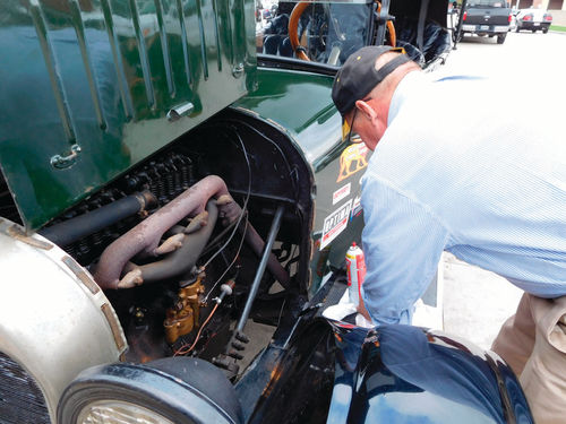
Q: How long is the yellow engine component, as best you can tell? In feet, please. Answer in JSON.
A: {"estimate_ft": 0.6}
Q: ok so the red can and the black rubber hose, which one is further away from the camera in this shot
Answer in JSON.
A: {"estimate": "red can"}
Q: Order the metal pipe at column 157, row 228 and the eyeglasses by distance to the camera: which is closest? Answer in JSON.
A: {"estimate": "metal pipe"}
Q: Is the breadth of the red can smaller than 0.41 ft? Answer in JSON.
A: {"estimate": true}
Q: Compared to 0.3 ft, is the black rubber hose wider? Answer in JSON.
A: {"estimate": false}
